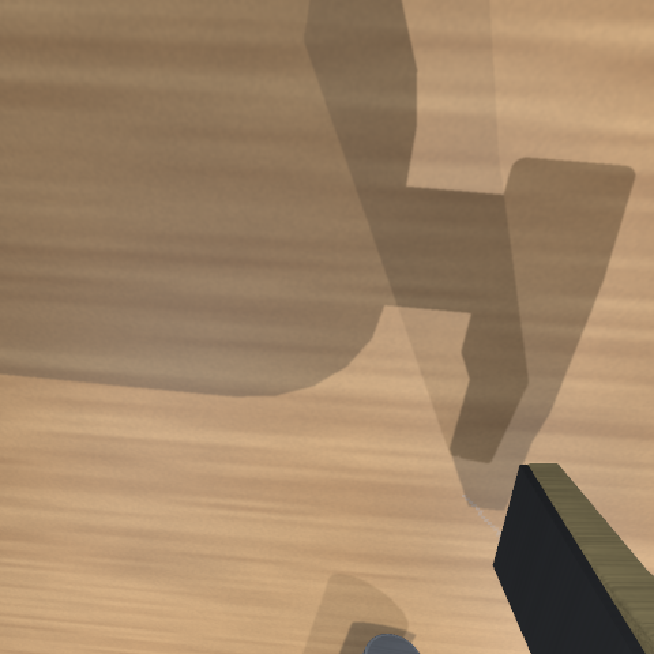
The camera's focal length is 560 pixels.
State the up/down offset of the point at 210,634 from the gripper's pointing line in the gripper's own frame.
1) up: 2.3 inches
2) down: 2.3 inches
2
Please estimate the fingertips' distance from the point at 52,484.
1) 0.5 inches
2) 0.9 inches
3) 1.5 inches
3
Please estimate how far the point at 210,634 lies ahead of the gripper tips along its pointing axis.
0.8 inches
